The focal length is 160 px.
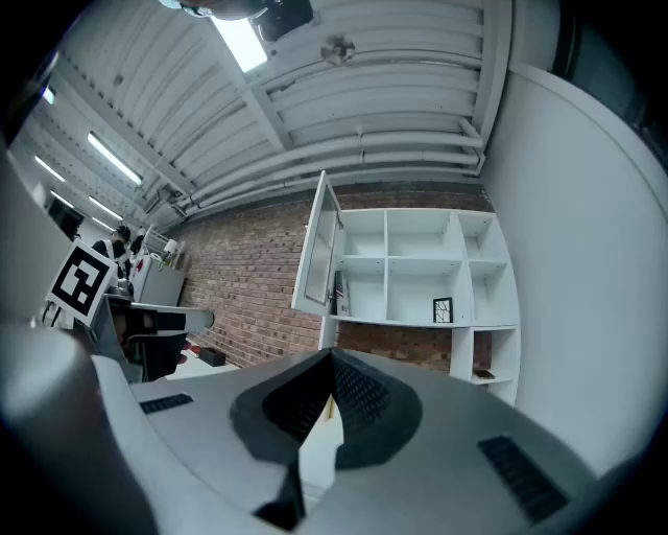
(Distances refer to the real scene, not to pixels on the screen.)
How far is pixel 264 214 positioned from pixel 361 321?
1516 mm

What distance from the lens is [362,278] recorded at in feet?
3.23

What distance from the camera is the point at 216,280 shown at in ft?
4.69

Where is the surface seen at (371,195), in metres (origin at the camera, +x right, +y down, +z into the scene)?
(0.335, -0.659, 1.326)

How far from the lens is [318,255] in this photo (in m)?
0.65

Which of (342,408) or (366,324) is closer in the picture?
(342,408)

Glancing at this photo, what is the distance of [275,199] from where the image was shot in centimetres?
166.6

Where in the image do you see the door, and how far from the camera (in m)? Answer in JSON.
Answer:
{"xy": [316, 246], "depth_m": 0.627}

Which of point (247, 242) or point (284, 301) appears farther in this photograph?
point (247, 242)

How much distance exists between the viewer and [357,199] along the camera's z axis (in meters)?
1.35

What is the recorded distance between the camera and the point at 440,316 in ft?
2.49

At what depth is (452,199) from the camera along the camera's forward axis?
43.92 inches

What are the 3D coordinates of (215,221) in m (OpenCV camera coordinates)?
(-1.694, -0.685, 1.893)

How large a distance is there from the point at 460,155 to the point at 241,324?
227.1cm

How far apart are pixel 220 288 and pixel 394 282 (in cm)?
156.6

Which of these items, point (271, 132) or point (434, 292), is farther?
point (271, 132)

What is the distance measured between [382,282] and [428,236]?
0.47 m

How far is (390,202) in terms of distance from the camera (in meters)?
1.25
